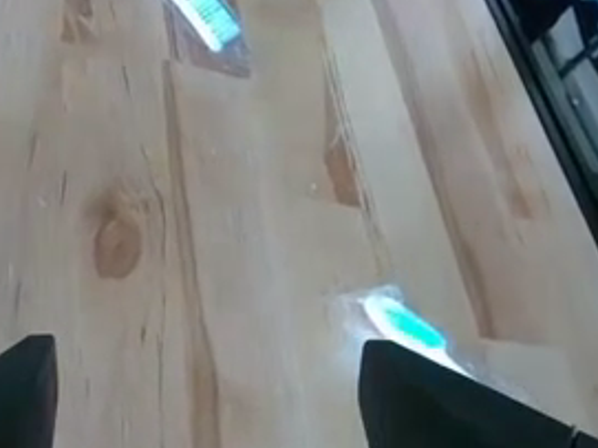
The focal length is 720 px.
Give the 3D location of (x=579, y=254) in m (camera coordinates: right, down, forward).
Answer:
(0.131, 0.016, 0.378)

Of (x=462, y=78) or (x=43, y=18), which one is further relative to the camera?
(x=462, y=78)

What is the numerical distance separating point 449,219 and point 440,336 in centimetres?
8.5

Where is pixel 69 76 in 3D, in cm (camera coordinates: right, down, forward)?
(-9.2, -6.0, 27.7)

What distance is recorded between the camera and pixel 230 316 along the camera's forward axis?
0.25 m

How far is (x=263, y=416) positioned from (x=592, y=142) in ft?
7.91

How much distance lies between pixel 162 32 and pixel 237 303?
0.451 ft

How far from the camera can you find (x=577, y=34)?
8.582ft

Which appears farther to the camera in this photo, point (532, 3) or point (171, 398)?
point (532, 3)

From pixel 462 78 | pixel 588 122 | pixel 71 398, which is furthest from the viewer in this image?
pixel 588 122

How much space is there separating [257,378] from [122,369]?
0.05m

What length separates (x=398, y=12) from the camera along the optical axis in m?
0.43

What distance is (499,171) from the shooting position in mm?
385

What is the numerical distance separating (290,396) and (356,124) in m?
0.15

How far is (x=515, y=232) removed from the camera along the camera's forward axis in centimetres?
36.2

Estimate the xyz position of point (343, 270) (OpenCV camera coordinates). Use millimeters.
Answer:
(16, 19, 293)

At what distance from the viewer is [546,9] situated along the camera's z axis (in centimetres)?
73.4

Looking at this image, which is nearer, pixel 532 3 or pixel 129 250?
pixel 129 250

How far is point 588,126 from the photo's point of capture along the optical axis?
2485 mm

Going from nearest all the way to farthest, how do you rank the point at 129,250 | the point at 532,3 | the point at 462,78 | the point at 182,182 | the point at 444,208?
the point at 129,250
the point at 182,182
the point at 444,208
the point at 462,78
the point at 532,3

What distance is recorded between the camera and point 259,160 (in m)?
0.30

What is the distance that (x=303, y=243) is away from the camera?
290 mm

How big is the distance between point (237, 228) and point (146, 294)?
5.2 cm
